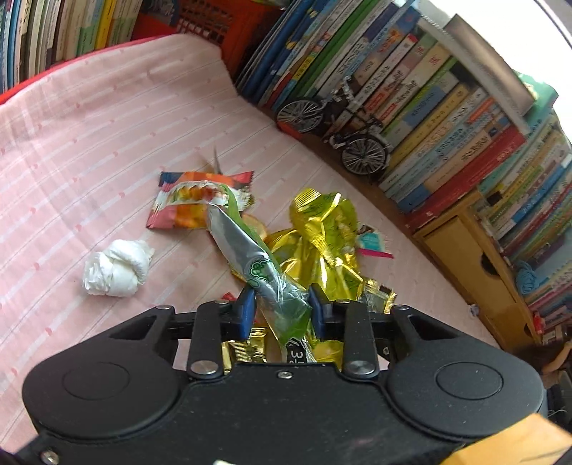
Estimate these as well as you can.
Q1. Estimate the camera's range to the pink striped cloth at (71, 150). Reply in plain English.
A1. Seen from the camera, the pink striped cloth at (71, 150) lies at a depth of 18.4cm.

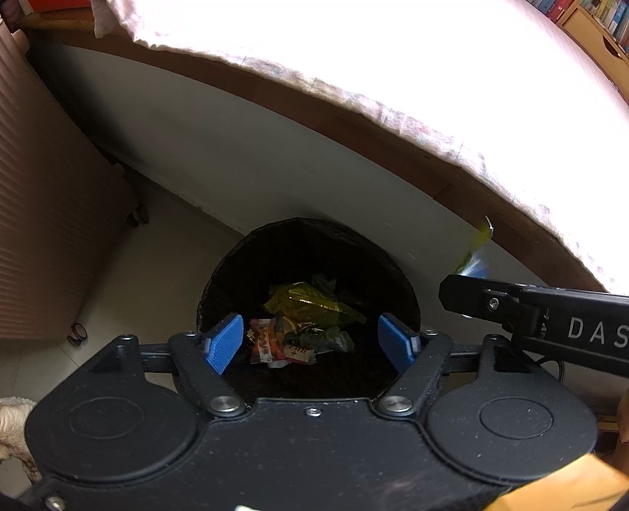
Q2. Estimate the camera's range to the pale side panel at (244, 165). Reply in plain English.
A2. Seen from the camera, the pale side panel at (244, 165) lies at a depth of 37.1cm.

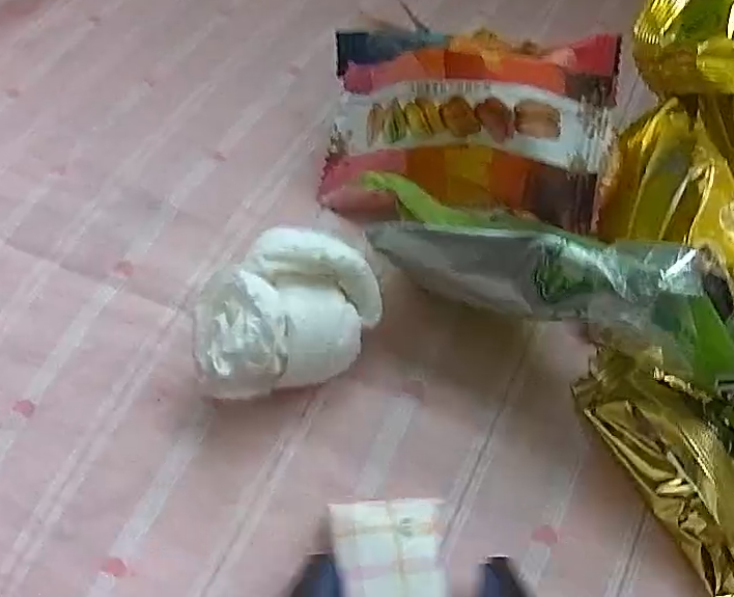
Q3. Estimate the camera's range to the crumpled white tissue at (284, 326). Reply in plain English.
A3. Seen from the camera, the crumpled white tissue at (284, 326) lies at a depth of 17.5cm.

